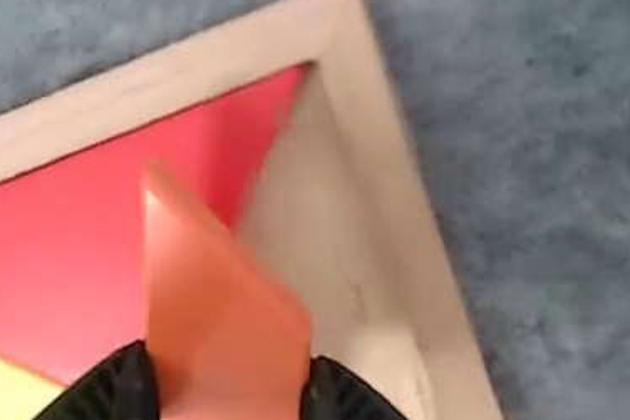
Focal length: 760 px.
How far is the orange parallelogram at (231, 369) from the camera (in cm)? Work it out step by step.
Actual size ≈ 2.6 cm
Opposite edges: (157, 371), (309, 367)
Apparent size = sqrt((309 - 157)^2 + (371 - 367)^2) = 152 px
Distance = focal length * actual size / apparent size = 760 * 2.6 / 152 = 13.0 cm
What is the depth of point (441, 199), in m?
0.14
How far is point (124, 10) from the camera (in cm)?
13.5
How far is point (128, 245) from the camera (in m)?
0.14
